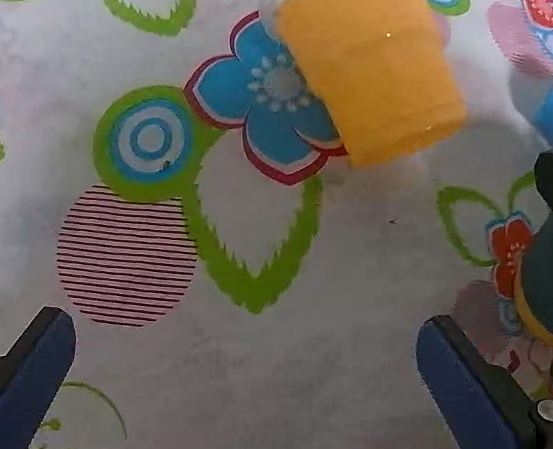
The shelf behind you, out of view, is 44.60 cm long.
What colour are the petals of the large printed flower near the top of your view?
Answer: Blue with dark red edges
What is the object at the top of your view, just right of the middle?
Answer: An orange cup-shaped object
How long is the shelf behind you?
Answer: 44.60 cm
What's the z-distance of the orange cup at (371, 64) from the camera? Round it. Use a full sentence.
Answer: The z-distance from the camera to the orange cup at (371, 64) is 6 inches.
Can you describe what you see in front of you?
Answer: I see an orange cup-shaped object resting on a pale cloth printed with flowers, circles and leafy shapes. The dark tips of my gripper show at the lower left and lower right, and other objects are partly visible at the right edge.
